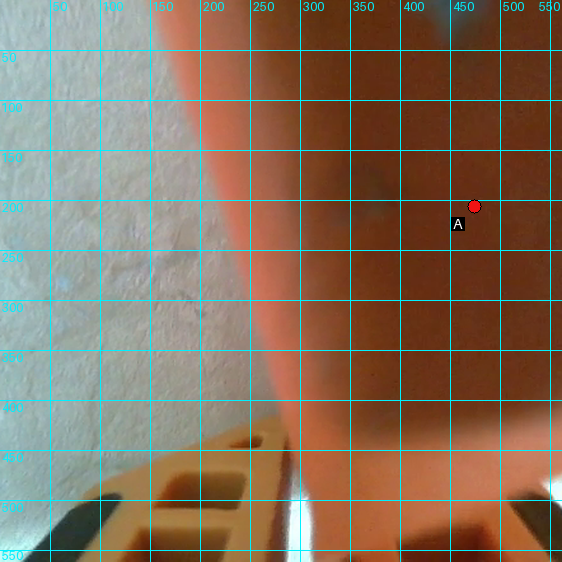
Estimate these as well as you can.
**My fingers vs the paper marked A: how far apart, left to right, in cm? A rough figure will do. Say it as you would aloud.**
right by three centimetres

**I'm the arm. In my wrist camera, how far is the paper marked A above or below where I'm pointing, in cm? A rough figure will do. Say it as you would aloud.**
up by four centimetres

